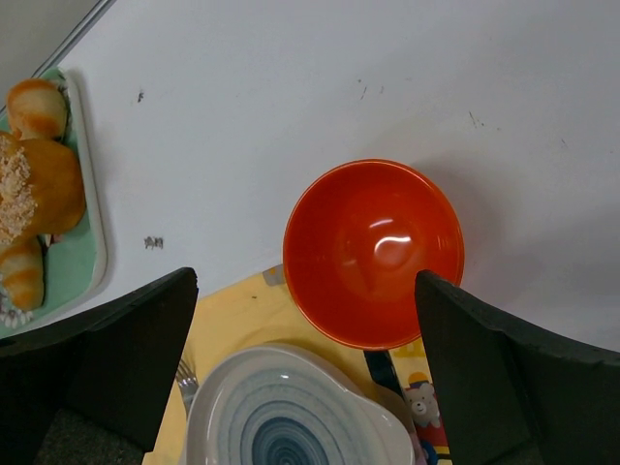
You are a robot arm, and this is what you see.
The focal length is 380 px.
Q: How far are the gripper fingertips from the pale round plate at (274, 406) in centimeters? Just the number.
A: 19.2
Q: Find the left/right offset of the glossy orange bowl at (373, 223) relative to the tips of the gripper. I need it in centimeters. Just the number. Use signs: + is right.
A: +4.1
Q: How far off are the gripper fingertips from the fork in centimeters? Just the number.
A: 26.4
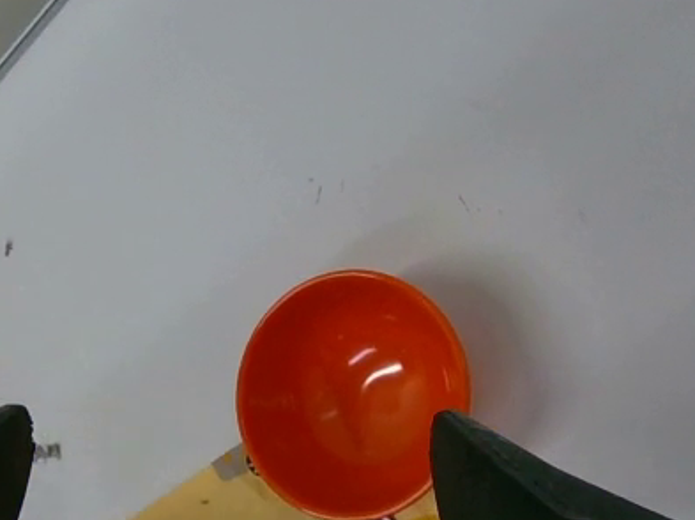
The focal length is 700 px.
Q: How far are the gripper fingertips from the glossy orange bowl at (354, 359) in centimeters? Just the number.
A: 19.2
